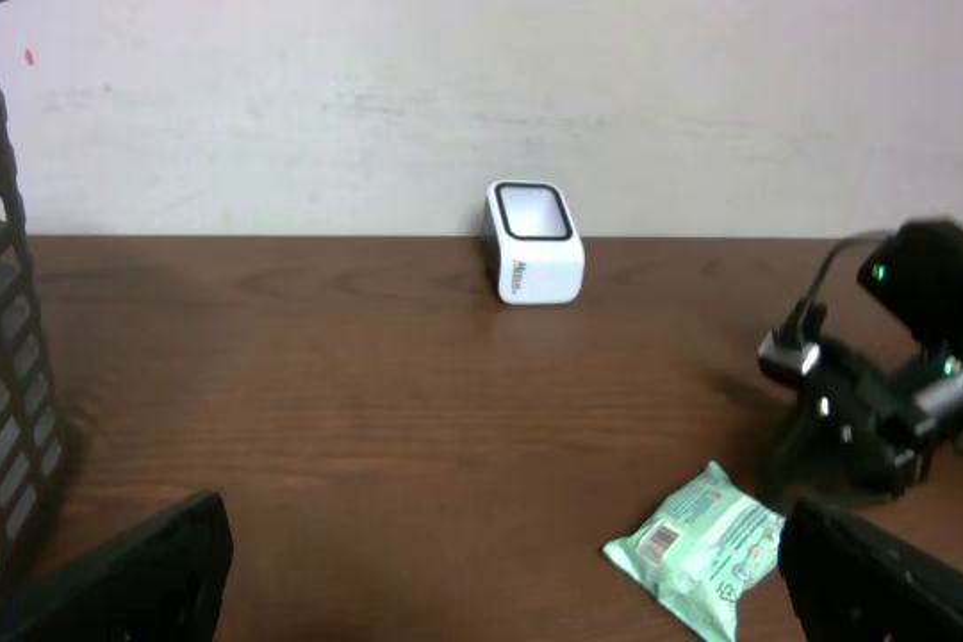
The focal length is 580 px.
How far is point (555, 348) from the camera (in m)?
0.544
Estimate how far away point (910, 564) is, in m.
0.069
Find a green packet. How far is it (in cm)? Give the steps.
Location: (698, 555)
Opposite edges: (660, 604), (749, 496)
Apparent size = √((749 − 660)² + (604 − 496)²) = 140 px
Real size ≈ 9.1 cm
Depth = focal length × real size ÷ apparent size = 580 × 9.1 ÷ 140 = 37.7 cm
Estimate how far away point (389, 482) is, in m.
0.392
